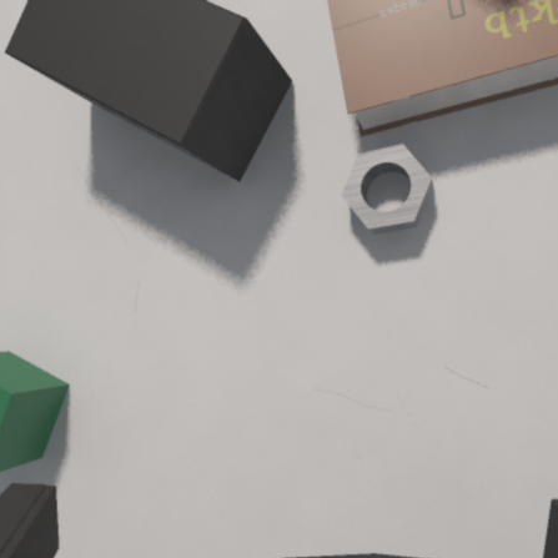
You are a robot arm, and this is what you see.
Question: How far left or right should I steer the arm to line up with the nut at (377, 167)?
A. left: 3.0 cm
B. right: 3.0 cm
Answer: B

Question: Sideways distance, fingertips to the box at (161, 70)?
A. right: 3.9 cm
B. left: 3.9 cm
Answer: B

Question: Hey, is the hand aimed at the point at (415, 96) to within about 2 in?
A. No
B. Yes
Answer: A

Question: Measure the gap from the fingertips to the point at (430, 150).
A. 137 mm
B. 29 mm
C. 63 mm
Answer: A

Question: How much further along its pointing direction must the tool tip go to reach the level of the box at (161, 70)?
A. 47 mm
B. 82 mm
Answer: B

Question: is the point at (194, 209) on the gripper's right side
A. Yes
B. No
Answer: B

